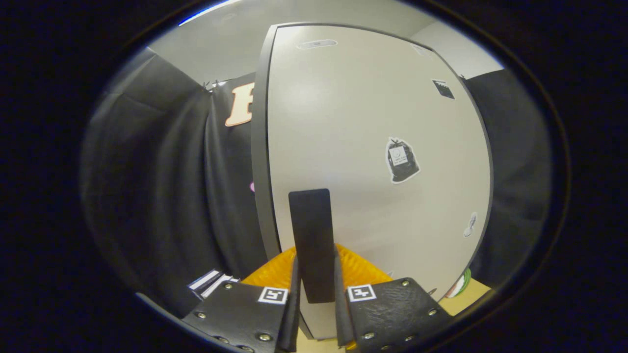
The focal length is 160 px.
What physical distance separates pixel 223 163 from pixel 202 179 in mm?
158

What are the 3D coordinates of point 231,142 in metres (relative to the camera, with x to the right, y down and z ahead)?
(-0.438, -0.231, 0.705)

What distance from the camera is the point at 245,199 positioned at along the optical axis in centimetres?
70.0

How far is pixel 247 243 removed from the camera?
696 mm

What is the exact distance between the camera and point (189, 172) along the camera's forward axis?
22.78 inches

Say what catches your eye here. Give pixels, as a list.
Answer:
- small dark square sticker [444, 89]
- dark tied bag [402, 160]
- small pale sticker [470, 224]
- shoe cabinet door [372, 147]

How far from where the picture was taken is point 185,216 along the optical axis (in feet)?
1.684

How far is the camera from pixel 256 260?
69.5cm

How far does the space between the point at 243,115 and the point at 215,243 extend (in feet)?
2.568

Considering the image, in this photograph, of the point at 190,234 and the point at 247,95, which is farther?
the point at 247,95

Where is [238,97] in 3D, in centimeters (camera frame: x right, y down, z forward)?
(-45.2, -55.4, 70.2)

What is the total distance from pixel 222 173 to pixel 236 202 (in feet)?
0.597

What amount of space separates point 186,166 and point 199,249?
45.1 cm

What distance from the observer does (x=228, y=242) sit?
70.0 centimetres

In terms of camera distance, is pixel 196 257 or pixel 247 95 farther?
pixel 247 95

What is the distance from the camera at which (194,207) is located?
58.1 cm

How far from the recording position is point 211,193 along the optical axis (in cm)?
69.0
